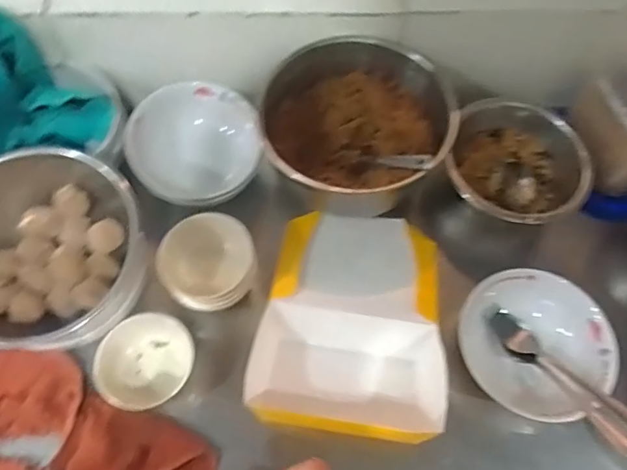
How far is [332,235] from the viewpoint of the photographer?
61.3 centimetres

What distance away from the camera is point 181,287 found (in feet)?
1.718

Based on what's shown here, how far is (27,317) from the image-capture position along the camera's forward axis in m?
0.503

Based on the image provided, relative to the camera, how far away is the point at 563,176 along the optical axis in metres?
0.625

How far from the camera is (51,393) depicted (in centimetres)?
52.4

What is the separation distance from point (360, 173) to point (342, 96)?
0.114 m

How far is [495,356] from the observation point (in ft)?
1.839

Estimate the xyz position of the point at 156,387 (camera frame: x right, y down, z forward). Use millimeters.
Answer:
(-160, 156, 528)

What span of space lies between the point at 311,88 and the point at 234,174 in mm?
147

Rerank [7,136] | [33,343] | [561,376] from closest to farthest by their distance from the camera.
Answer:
[33,343]
[561,376]
[7,136]

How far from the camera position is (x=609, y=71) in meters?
0.598

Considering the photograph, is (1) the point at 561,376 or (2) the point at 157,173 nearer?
(1) the point at 561,376

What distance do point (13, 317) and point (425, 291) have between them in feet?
1.361

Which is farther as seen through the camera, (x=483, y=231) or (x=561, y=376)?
(x=483, y=231)

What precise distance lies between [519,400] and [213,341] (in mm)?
330

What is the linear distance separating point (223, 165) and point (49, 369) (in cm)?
29.7

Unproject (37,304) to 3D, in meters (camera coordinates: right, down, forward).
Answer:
(-0.273, 0.068, 0.512)

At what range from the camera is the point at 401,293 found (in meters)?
0.558

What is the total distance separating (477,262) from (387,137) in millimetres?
234

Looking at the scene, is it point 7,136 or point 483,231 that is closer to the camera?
point 7,136

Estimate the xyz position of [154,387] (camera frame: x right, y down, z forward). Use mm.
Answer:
(-162, 156, 527)

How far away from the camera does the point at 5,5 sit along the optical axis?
0.557 meters

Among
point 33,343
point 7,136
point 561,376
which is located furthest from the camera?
point 7,136
